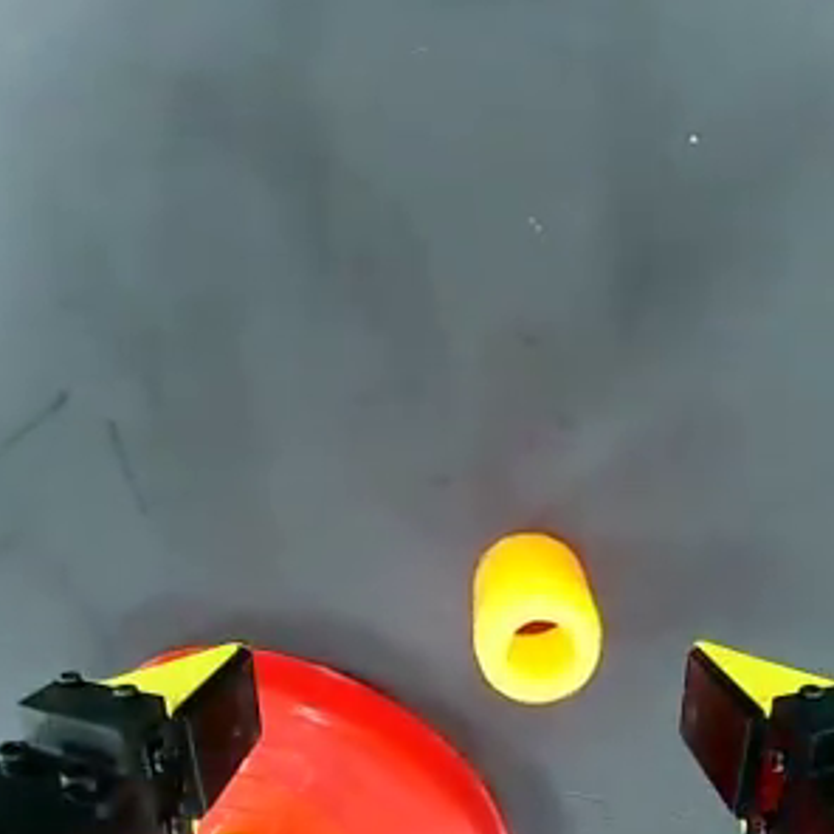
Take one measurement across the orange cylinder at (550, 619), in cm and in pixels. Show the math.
Real size ~ 2.7 cm
Opposite edges: (474, 619), (598, 619)
Apparent size = 598 - 474 = 124 px
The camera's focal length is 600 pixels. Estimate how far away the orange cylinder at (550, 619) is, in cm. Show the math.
Distance from the camera = focal length * real size / apparent size = 600 * 2.7 / 124 = 13.1 cm
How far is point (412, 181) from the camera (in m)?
0.165
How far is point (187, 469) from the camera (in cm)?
17.2
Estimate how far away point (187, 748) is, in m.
0.075
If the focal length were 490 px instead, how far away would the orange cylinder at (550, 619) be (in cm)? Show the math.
Distance from the camera = focal length * real size / apparent size = 490 * 2.7 / 124 = 10.7 cm
